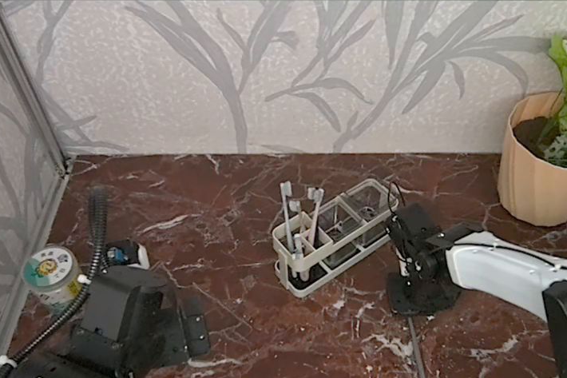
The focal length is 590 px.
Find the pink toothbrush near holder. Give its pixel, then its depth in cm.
(315, 193), 92.4 cm
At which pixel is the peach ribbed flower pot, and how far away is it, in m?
(538, 189), 1.029 m
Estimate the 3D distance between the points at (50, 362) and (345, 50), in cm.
77.4
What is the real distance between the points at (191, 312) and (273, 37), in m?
0.580
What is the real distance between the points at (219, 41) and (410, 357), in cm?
64.4
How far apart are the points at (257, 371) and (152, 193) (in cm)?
44.3
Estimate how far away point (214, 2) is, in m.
1.004
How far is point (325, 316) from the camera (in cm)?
100.0
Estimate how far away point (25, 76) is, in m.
1.081
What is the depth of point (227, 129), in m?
1.227
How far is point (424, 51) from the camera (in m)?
1.089
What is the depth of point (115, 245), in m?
0.642
